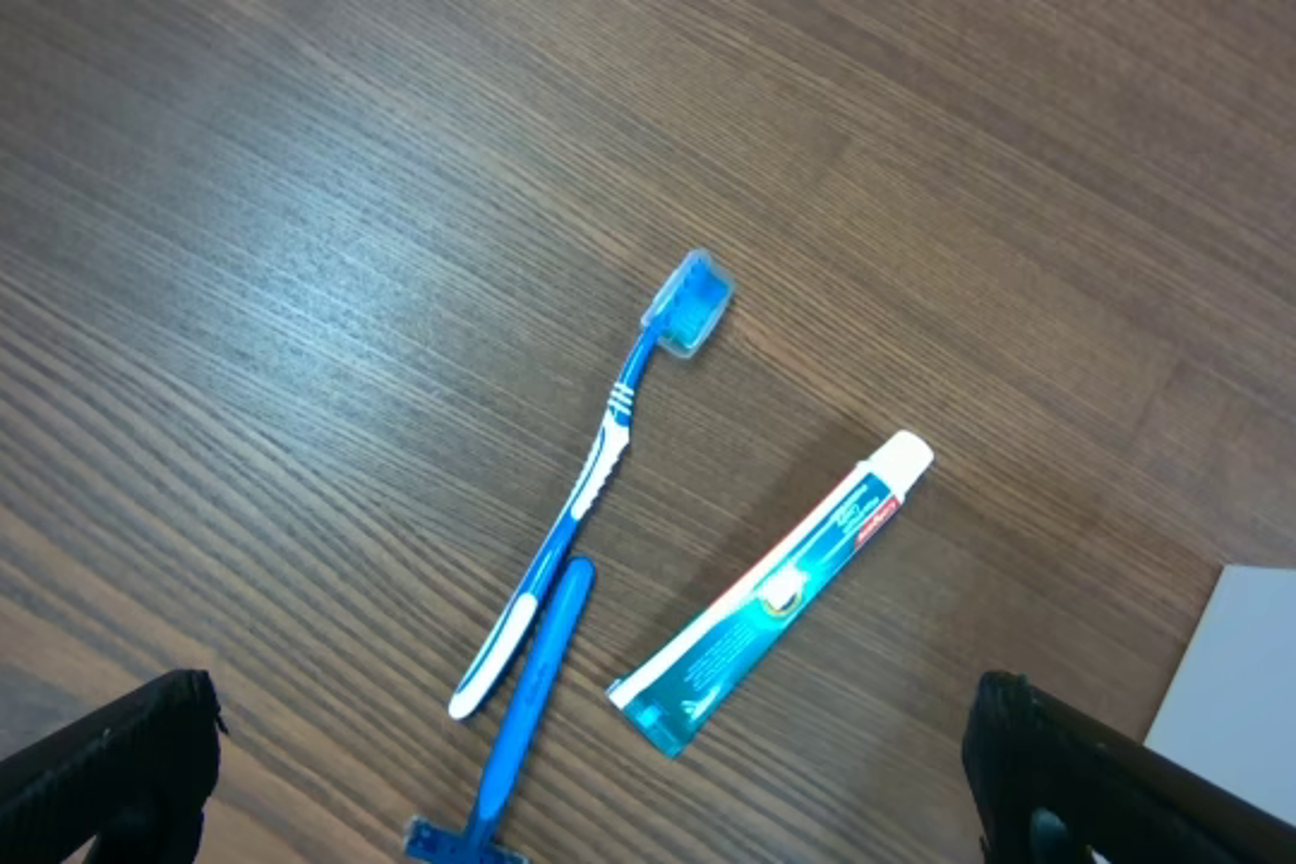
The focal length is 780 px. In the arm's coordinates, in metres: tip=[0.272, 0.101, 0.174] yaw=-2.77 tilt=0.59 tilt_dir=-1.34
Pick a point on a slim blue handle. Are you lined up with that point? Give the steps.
Slim blue handle: at (560, 615)
Going straight down, the gripper lands at: (542, 595)
Error right in the image ≈ 0.007 m
Error up in the image ≈ -0.007 m
Image right, in the arm's axes = (cos(yaw), sin(yaw)) = (cos(-2.77), sin(-2.77)) = (-0.932, -0.363)
Image up, in the arm's axes = (-sin(yaw), cos(yaw)) = (0.363, -0.932)
Move = error right × image right + error up × image up = 0.007 × (-0.932, -0.363) + (-0.007) × (0.363, -0.932) = (-0.009, 0.004) m
Target = tip + move = (0.272, 0.101) + (-0.009, 0.004) = (0.263, 0.105) m
Distance to move = √((-0.009)² + 0.004²) = 0.010 m
Lined up (within 0.02 m)? 0.010 < 0.02, so yes
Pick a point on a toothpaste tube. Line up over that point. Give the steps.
Toothpaste tube: at (673, 692)
Going straight down, the gripper lands at: (542, 595)
Error right in the image ≈ 0.047 m
Error up in the image ≈ -0.033 m
Image right, in the arm's axes = (cos(yaw), sin(yaw)) = (cos(-2.77), sin(-2.77)) = (-0.932, -0.363)
Image up, in the arm's axes = (-sin(yaw), cos(yaw)) = (0.363, -0.932)
Move = error right × image right + error up × image up = 0.047 × (-0.932, -0.363) + (-0.033) × (0.363, -0.932) = (-0.056, 0.014) m
Target = tip + move = (0.272, 0.101) + (-0.056, 0.014) = (0.216, 0.115) m
Distance to move = √((-0.056)² + 0.014²) = 0.058 m
Lined up before the move (within 0.02 m)? 0.058 ≥ 0.02, so no
